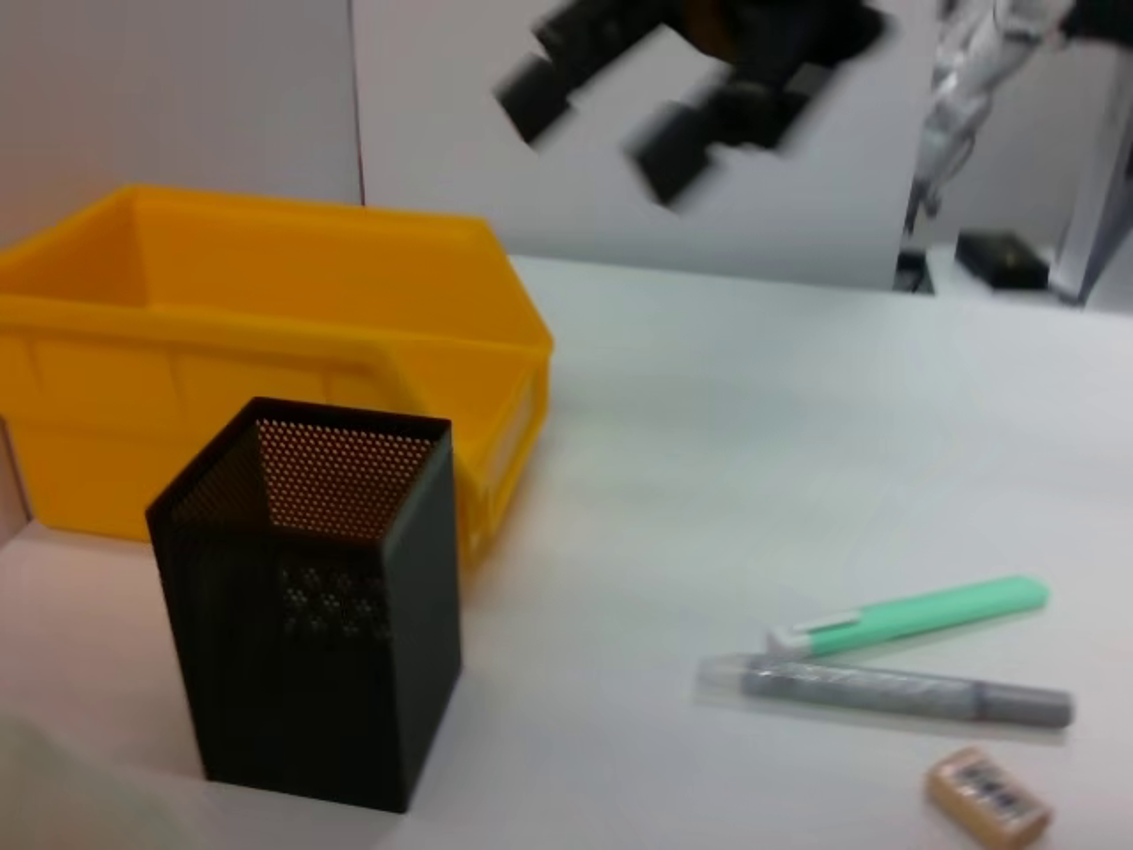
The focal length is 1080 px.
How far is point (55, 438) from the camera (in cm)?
45.4
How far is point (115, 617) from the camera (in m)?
0.438
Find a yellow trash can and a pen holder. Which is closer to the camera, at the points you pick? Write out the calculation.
Yellow trash can: at (379, 291), depth ≈ 52.3 cm
Pen holder: at (305, 535), depth ≈ 30.1 cm
Depths: 30.1 < 52.3
Closer to the camera: pen holder
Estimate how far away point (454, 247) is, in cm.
50.5
